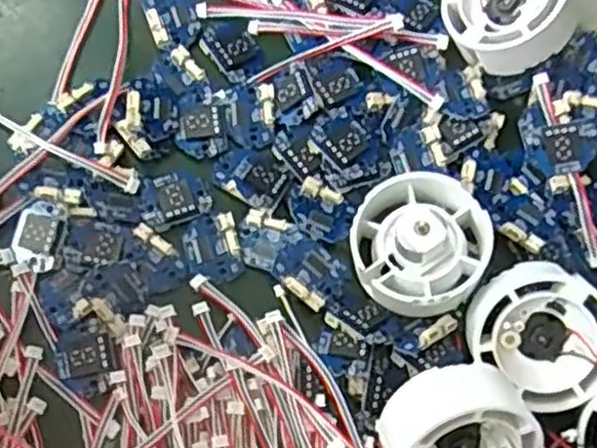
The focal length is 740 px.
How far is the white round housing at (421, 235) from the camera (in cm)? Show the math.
Endpoints: (421, 171), (421, 318)
Actual size ≈ 5.8 cm
Size in pixels = 318 − 171 = 147 px
Distance = focal length × actual size / size in pixels = 740 × 5.8 / 147 = 29.2 cm
